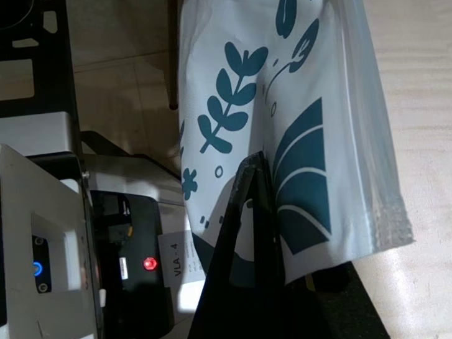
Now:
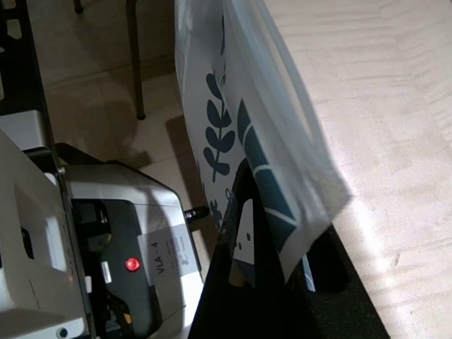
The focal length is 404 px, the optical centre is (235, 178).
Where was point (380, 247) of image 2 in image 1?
[417, 325]
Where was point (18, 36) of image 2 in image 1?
[54, 30]
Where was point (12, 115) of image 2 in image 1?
[40, 115]
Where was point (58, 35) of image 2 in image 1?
[98, 13]
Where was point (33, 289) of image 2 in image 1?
[41, 331]
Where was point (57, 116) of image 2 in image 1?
[88, 98]
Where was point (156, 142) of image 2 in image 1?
hidden
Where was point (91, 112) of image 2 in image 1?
[124, 96]
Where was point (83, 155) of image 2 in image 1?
[110, 146]
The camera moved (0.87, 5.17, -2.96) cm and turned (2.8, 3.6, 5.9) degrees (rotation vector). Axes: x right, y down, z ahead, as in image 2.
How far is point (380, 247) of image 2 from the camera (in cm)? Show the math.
In image 1: (417, 325)
Lens distortion: small
Without the rotation = (417, 325) rotated by (-2.8, -3.6, -5.9) degrees = (405, 325)
Shift in y = 325 - 247 = 78 px
Pixels from centre = 325 - 178 = 147 px
Depth = (focal length · move down - pixels from centre · move ahead) / shift = (404 · 5.17 - 147 · (-2.96)) / 78 = (2088.68 - (-435.12)) / 78 = 2523.8 / 78 = 32.4 cm
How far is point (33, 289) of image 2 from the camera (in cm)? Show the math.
In image 1: (41, 331)
Lens distortion: small
Without the rotation = (41, 331) rotated by (-2.8, -3.6, -5.9) degrees = (23, 381)
Shift in y = 381 - 289 = 92 px
Pixels from centre = 381 - 178 = 203 px
Depth = (focal length · move down - pixels from centre · move ahead) / shift = (404 · 5.17 - 203 · (-2.96)) / 92 = (2088.68 - (-600.88)) / 92 = 2689.56 / 92 = 29.2 cm
